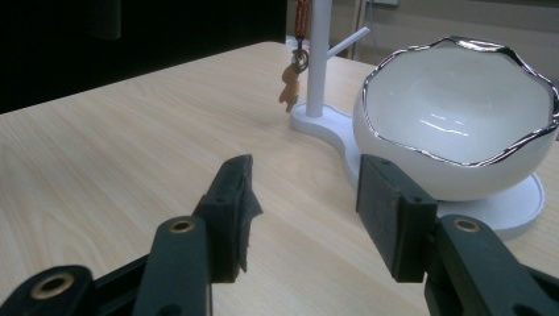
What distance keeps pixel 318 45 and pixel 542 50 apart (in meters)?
1.515

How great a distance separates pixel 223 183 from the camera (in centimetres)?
8.2

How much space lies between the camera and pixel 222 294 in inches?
7.15

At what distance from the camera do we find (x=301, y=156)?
11.85 inches

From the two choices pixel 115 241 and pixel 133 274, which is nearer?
pixel 133 274

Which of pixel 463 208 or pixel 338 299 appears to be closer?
pixel 338 299

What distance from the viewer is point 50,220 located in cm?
22.9

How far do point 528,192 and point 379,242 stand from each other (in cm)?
23.0

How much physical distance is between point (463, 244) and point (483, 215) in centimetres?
19.4

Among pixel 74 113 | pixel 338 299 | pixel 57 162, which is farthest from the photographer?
pixel 74 113

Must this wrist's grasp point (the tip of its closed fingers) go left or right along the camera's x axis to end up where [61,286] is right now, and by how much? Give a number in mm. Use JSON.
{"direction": "left", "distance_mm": 49}

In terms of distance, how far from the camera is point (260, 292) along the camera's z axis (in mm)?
182

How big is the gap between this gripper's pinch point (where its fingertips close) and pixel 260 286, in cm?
10.9

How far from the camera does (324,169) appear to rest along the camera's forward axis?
0.930 feet

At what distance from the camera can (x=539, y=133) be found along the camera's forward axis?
16.6 centimetres

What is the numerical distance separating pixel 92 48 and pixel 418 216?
0.741 m

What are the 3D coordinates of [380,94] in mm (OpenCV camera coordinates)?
(87, -55, 247)

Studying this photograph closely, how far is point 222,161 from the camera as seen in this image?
0.294m

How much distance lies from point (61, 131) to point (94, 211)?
16.5cm

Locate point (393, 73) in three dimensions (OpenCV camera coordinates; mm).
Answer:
(100, -74, 249)

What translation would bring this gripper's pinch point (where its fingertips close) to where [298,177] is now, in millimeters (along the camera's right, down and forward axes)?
(10, 12, 161)

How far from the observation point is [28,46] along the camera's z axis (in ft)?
1.726

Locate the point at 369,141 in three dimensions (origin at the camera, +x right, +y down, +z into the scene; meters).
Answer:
(0.066, -0.012, 0.210)

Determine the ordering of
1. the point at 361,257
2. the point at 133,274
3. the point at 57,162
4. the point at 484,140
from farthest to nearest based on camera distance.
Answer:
the point at 57,162, the point at 484,140, the point at 361,257, the point at 133,274

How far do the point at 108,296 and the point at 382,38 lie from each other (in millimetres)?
1815

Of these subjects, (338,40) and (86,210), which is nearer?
(86,210)

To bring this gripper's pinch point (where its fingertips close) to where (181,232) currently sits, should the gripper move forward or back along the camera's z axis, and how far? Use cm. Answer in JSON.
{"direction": "back", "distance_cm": 4.7}
